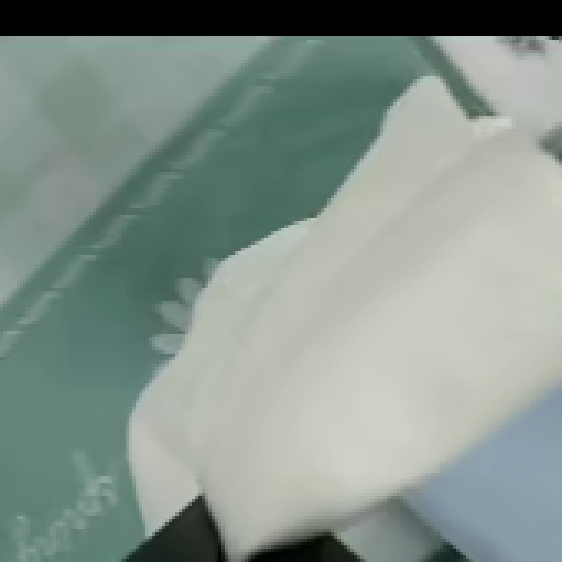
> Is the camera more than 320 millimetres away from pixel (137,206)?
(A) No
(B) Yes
(B) Yes
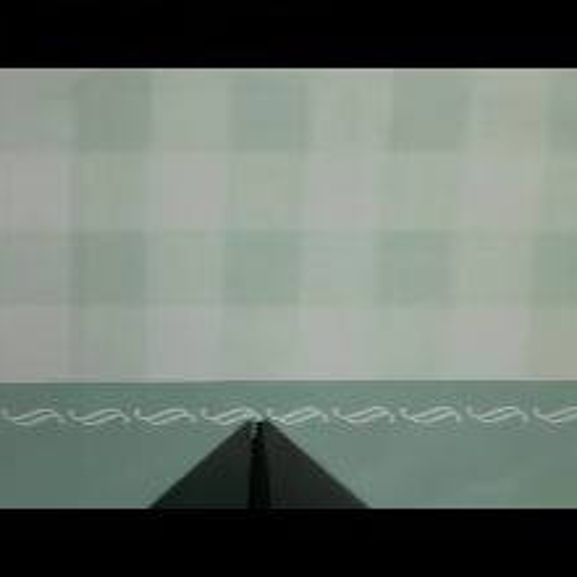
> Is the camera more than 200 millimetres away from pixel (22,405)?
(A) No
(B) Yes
(B) Yes
